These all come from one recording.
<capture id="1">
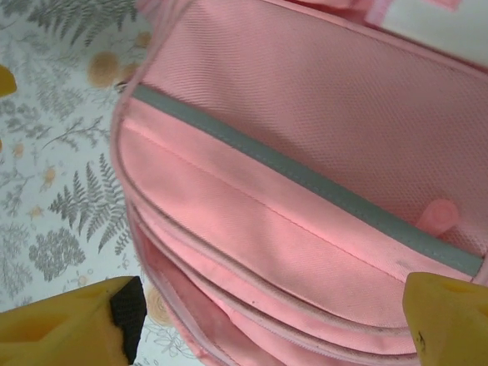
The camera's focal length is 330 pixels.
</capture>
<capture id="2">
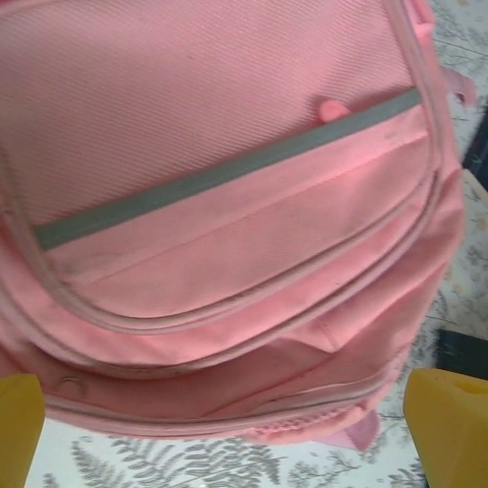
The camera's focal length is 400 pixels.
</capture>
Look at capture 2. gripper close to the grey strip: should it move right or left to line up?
Left

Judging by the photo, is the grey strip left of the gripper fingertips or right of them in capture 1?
Right

